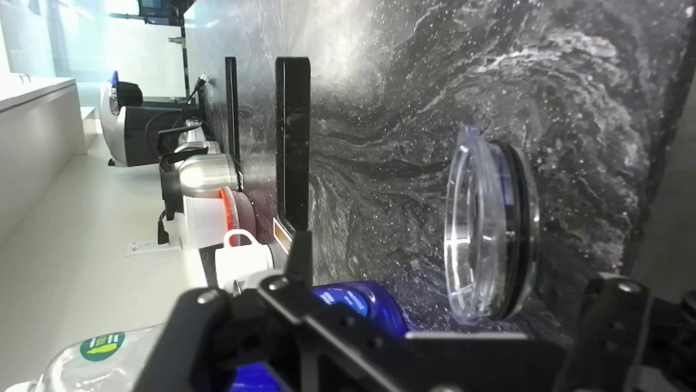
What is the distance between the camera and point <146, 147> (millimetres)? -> Approximately 1363 millimetres.
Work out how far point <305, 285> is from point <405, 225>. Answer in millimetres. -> About 185 millimetres.
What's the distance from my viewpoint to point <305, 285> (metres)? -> It's about 0.121 metres away.
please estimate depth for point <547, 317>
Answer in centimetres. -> I'd estimate 18.9 centimetres.
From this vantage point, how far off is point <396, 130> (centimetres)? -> I'd estimate 29.6 centimetres.
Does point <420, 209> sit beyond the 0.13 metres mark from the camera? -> yes
